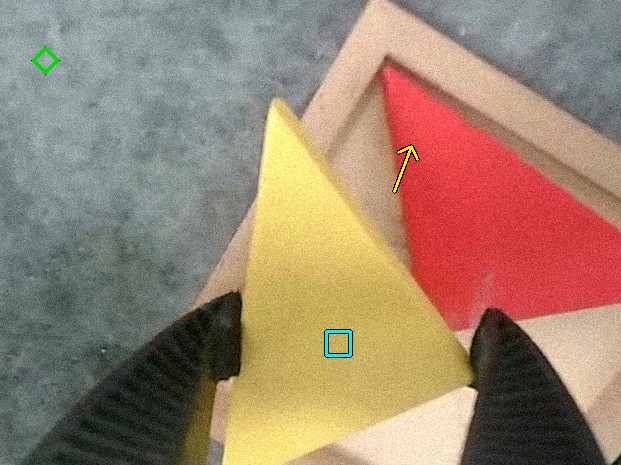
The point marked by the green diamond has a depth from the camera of 14.5 cm.
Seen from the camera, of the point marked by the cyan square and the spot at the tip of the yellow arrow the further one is the spot at the tip of the yellow arrow.
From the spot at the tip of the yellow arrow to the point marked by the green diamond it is 10.1 cm.
